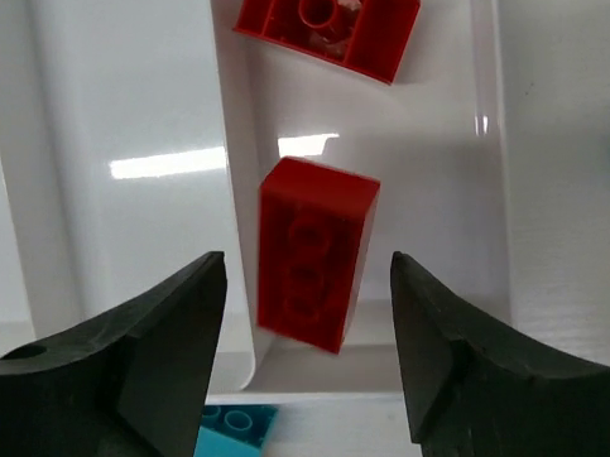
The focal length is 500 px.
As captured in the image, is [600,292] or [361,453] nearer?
[600,292]

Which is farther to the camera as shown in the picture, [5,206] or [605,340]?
[5,206]

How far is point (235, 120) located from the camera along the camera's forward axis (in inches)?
8.13

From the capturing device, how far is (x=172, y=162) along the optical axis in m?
0.227

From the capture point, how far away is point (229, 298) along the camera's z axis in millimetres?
237

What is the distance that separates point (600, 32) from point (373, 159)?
0.103 meters

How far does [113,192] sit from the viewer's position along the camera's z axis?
0.236 m

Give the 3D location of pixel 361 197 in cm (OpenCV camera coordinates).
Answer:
(2.0, -1.1, 17.4)

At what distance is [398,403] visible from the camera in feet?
0.773

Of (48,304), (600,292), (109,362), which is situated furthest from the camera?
(48,304)

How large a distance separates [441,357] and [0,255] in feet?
0.812

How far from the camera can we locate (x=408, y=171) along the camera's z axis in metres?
0.209

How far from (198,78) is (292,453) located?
0.611 feet

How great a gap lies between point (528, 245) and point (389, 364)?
7.9 cm

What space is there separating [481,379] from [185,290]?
0.070m

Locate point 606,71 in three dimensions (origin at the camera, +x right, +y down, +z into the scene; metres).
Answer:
(0.120, -0.063, 0.188)

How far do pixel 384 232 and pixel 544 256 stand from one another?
69 millimetres

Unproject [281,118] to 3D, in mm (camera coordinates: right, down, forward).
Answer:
(-10, -48, 214)

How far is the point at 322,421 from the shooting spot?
0.246 metres

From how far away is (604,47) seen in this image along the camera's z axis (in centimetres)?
18.6

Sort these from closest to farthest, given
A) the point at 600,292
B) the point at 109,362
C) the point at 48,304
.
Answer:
the point at 109,362 < the point at 600,292 < the point at 48,304

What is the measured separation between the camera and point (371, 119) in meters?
0.207
